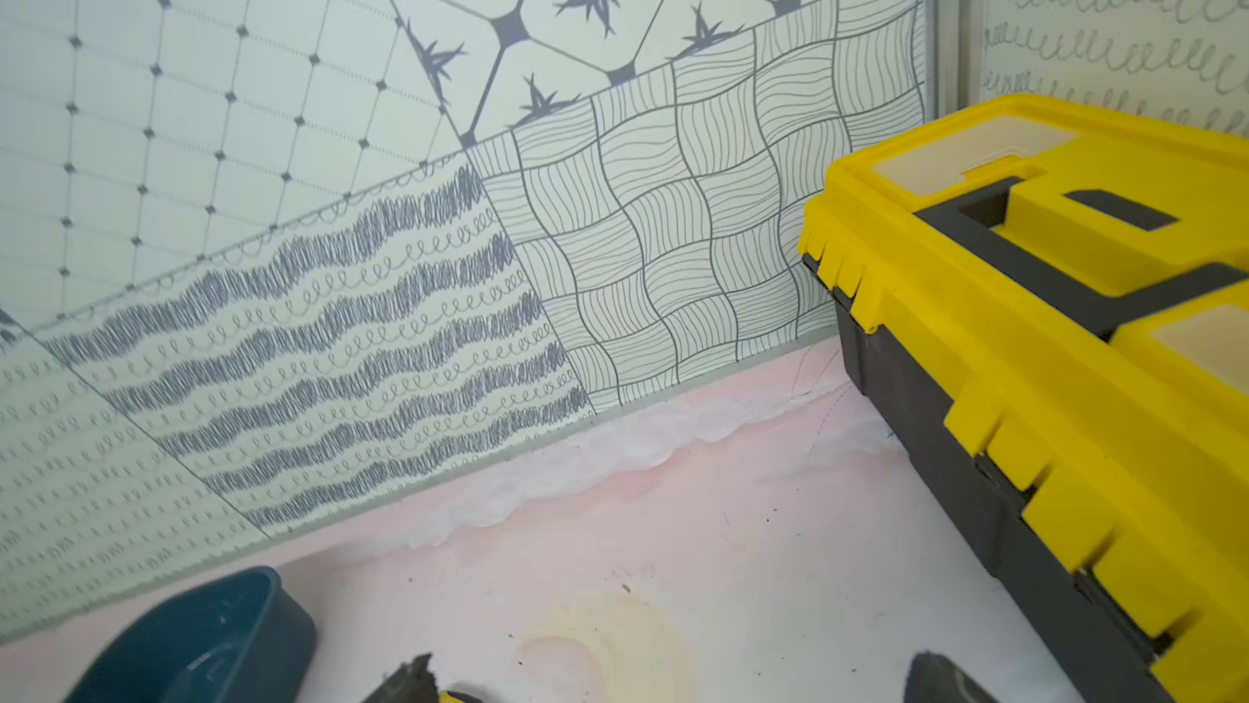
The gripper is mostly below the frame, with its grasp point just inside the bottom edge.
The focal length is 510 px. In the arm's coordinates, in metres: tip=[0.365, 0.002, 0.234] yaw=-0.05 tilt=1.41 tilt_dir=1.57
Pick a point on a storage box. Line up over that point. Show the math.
Storage box: pixel (1149, 237)
Where the gripper would land: below the picture
Gap right in the picture ≈ 0.191 m
Gap up in the picture ≈ 0.158 m
Picture right, in the arm's axes = (cos(yaw), sin(yaw)) = (cos(-0.05), sin(-0.05)) = (0.999, -0.050)
Picture up, in the arm's axes = (-sin(yaw), cos(yaw)) = (0.050, 0.999)
Move = gap right × picture right + gap up × picture up = 0.191 × (0.999, -0.050) + 0.158 × (0.050, 0.999) = (0.199, 0.148) m
Goal = tip + move = (0.365, 0.002) + (0.199, 0.148) = (0.564, 0.150) m
Length of the move = √(0.199² + 0.148²) = 0.248 m
Already lined up (within 0.02 m)? 0.248 ≥ 0.02, so no
